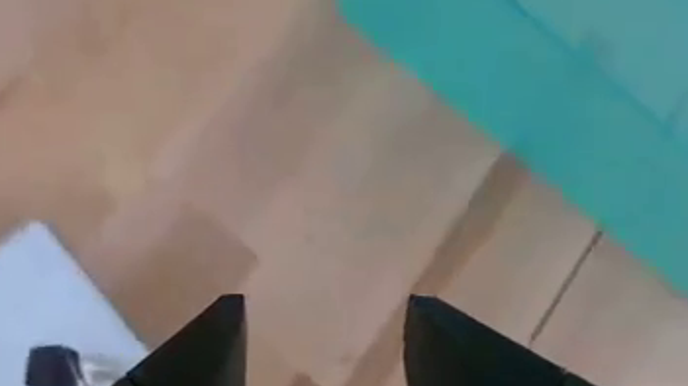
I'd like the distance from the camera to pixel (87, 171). 0.181 m
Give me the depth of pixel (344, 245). 0.201 m
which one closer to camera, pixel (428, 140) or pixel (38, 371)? Pixel (38, 371)
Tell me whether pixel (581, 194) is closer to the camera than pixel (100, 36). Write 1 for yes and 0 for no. 0
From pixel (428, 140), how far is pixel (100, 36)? 0.107 m
